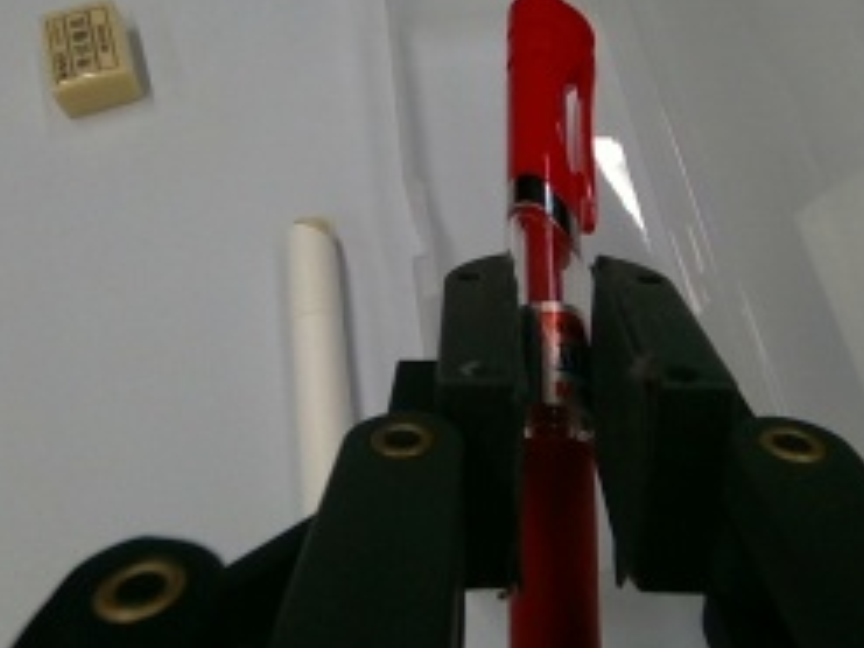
Weighing the white stick against the red pen for camera distance, the nearer is the red pen.
The vector from the white stick at (320, 338) to the small beige eraser at (85, 43) has a length of twelve centimetres.
